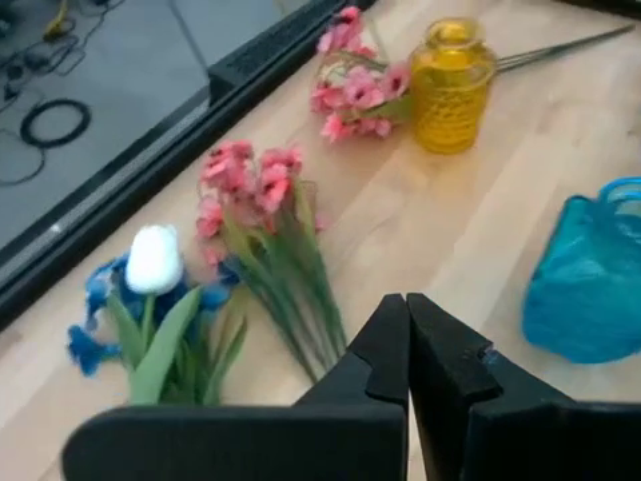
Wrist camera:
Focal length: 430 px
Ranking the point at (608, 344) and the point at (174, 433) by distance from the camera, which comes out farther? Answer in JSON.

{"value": "point at (608, 344)"}

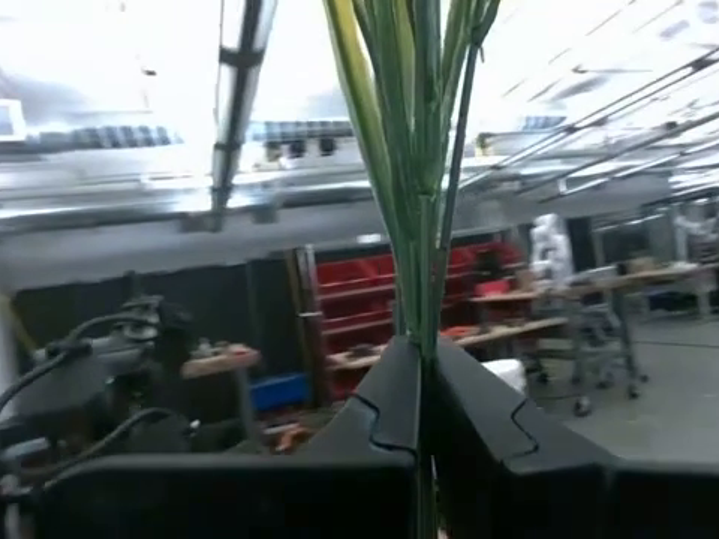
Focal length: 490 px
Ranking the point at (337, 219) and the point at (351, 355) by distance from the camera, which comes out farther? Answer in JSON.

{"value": "point at (337, 219)"}

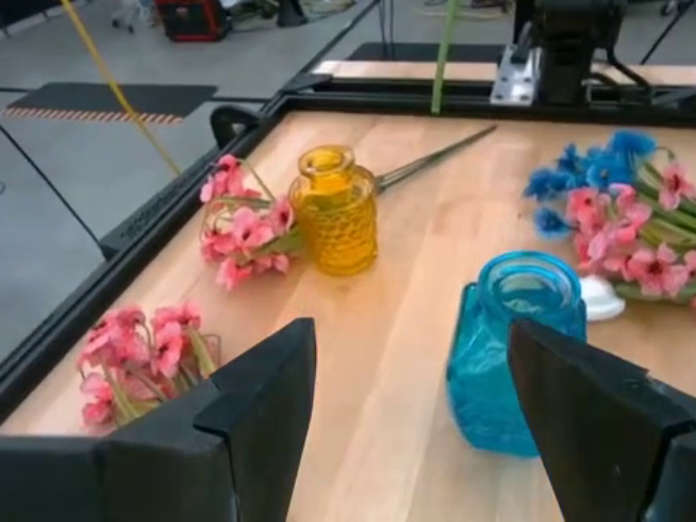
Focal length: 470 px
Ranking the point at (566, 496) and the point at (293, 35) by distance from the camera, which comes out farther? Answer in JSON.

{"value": "point at (293, 35)"}

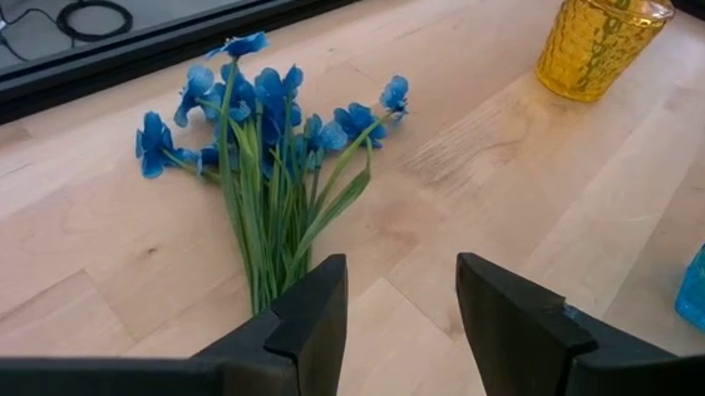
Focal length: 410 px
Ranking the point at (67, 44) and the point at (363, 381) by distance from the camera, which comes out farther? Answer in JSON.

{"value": "point at (67, 44)"}

